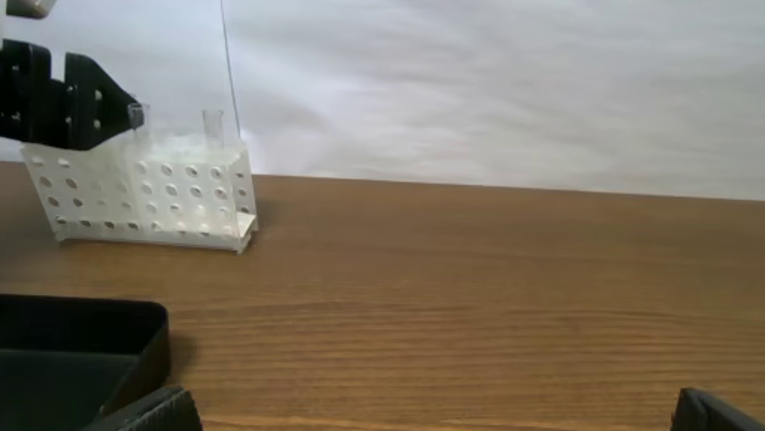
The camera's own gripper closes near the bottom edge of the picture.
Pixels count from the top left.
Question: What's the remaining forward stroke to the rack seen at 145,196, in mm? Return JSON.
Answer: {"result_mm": 316}

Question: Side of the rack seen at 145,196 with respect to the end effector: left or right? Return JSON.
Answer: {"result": "left"}

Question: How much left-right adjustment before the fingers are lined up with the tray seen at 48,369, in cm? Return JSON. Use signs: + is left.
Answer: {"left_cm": 26.8}

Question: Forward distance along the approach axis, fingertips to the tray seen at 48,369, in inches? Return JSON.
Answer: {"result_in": 5.7}

